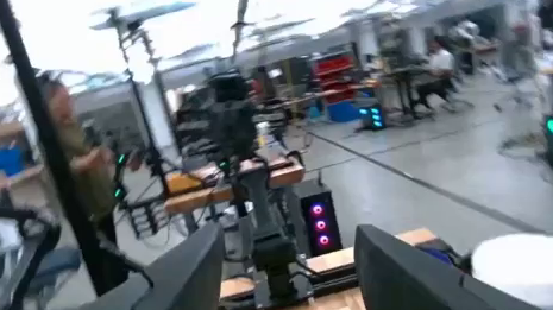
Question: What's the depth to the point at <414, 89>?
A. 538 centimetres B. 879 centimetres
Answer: A

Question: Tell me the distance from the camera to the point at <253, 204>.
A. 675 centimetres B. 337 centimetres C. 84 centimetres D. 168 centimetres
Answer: C

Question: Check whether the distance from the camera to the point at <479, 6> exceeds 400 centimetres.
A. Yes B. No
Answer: A

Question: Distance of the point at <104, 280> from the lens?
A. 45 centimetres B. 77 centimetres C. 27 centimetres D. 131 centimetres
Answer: B

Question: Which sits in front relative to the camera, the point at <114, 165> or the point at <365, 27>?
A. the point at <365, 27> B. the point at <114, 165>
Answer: B

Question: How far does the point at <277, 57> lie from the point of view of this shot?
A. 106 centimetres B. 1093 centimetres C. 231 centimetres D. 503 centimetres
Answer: D

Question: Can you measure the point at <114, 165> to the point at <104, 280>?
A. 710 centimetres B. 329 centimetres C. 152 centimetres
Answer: C

